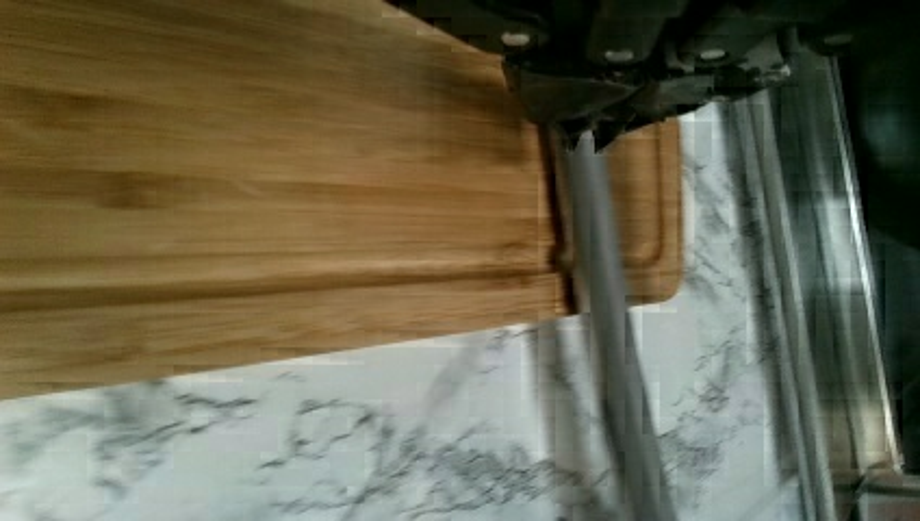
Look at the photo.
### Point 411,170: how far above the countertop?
Point 411,170 is 0.7 in above the countertop.

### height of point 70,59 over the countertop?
Point 70,59 is 0.7 in above the countertop.

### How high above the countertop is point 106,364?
Measured up from the countertop, point 106,364 is at 0.6 in.

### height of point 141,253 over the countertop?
Relative to the countertop, the height of point 141,253 is 0.6 in.

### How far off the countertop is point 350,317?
Measured up from the countertop, point 350,317 is at 0.7 in.

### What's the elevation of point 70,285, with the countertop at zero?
Point 70,285 is 0.6 in above the countertop.

